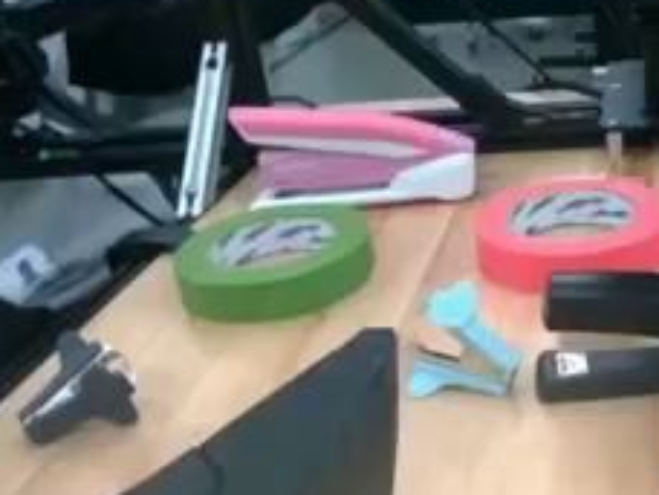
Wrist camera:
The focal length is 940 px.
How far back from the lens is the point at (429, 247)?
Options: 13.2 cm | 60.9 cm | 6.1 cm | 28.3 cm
60.9 cm
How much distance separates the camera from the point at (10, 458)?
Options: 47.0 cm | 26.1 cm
47.0 cm
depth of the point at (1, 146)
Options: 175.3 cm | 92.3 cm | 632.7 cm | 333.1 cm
92.3 cm
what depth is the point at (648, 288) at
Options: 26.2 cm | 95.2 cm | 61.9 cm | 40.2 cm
40.2 cm
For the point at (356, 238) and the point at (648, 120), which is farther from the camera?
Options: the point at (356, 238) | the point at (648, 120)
the point at (648, 120)
